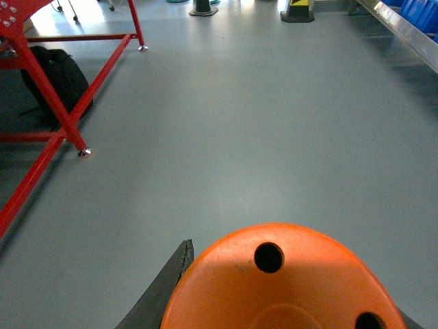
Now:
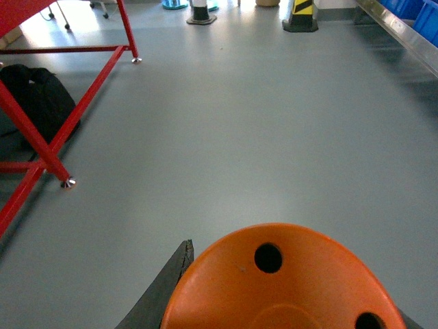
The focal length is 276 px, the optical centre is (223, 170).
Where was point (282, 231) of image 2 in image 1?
on the gripper
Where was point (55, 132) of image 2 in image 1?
[72, 108]
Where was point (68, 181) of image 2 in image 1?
[85, 151]
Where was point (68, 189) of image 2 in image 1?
[85, 158]
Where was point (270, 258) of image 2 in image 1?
on the gripper
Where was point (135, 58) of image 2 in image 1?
[141, 46]
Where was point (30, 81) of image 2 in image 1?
[50, 61]
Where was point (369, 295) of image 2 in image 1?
on the gripper
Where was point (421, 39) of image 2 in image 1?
[406, 24]
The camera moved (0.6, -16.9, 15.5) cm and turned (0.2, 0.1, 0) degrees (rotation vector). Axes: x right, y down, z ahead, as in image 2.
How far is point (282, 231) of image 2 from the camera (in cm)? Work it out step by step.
In image 1: it moves with the camera, so can't triangulate
Depth by eye: about 7.1 cm
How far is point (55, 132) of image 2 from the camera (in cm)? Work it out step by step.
In image 1: (72, 108)
Lens distortion: small
With the camera's turn undone = (72, 108) rotated by (-0.2, -0.1, 0) degrees = (71, 109)
Parallax in y = 109 - 132 = -23 px
Pixels from centre = 109 - 170 = -61 px
Depth = (focal length * move down - pixels from centre * move ahead) / parallax = (276 * (-16.9) - (-61) * 15.5) / (-23) = (-4664.4 - (-945.5)) / (-23) = -3718.9 / (-23) = 161.7 cm
